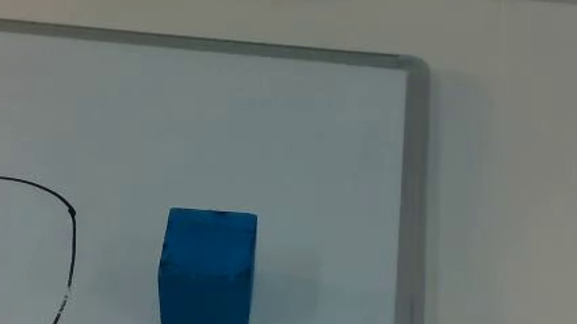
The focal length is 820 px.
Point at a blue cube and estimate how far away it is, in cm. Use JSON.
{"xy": [207, 267], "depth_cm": 43.2}
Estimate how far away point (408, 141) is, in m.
0.573
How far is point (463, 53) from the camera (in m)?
0.647
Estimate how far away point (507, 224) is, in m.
0.527
